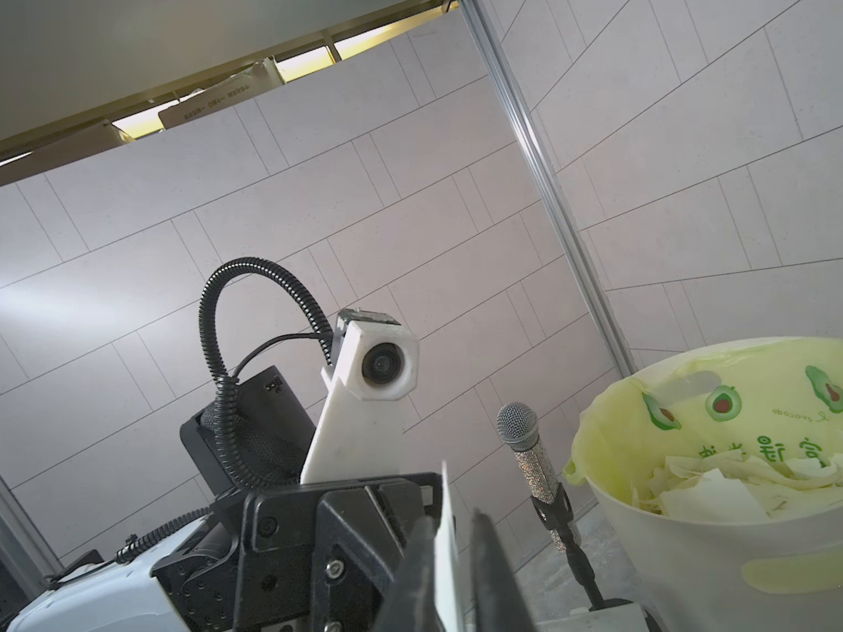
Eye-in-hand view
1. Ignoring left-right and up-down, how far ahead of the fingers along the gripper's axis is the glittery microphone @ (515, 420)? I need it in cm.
28.1 cm
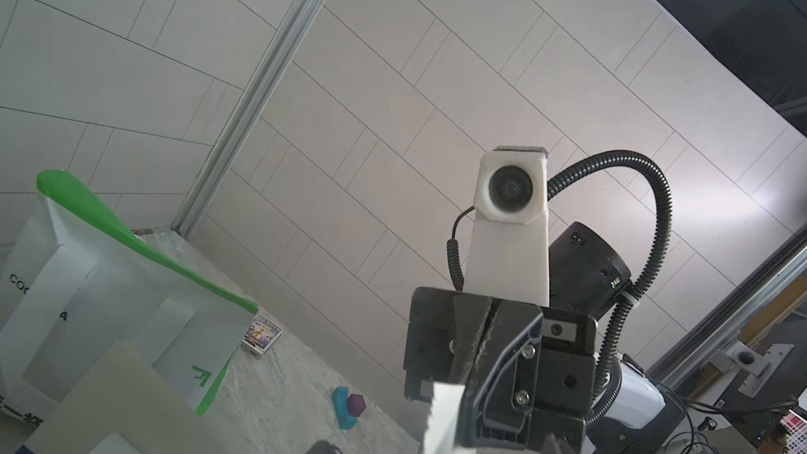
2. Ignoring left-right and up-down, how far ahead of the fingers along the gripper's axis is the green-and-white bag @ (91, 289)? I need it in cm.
19.2 cm
